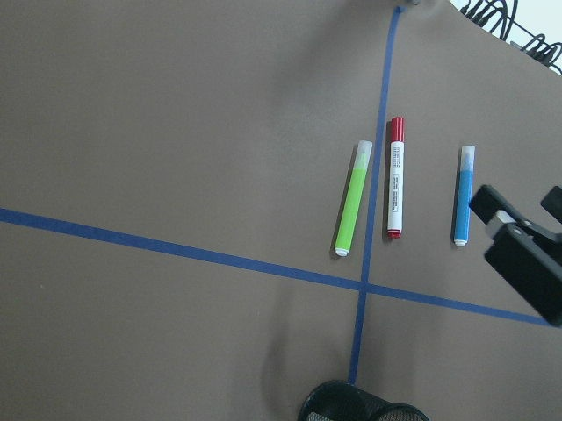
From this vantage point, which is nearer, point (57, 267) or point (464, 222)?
point (57, 267)

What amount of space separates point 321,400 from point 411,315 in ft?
0.49

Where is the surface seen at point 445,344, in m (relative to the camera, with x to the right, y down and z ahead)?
(0.197, 0.159, 0.489)

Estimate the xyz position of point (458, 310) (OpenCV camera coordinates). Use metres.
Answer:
(0.220, 0.121, 0.505)

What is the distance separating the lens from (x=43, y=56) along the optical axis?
1.104ft

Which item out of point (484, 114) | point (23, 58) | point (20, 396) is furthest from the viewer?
point (484, 114)

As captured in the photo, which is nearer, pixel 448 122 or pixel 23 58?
pixel 23 58

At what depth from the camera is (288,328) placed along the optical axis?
1.321 feet

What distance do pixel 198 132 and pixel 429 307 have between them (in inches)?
13.10

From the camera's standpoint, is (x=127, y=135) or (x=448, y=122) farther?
(x=448, y=122)

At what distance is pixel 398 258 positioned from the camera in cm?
47.4

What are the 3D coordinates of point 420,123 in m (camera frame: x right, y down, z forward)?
(0.176, -0.113, 0.516)

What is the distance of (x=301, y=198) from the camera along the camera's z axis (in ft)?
1.40

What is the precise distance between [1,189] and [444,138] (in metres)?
0.49

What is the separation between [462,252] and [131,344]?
404mm

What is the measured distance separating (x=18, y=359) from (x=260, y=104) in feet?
1.00

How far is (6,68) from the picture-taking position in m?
0.32

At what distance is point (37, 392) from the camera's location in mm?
307

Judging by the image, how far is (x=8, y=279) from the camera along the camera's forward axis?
308 millimetres

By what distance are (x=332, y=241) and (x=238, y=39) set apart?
0.763 ft

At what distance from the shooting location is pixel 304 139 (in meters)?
0.44

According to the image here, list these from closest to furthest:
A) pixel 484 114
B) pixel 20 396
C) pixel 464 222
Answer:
pixel 20 396
pixel 464 222
pixel 484 114

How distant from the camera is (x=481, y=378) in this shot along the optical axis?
19.98 inches
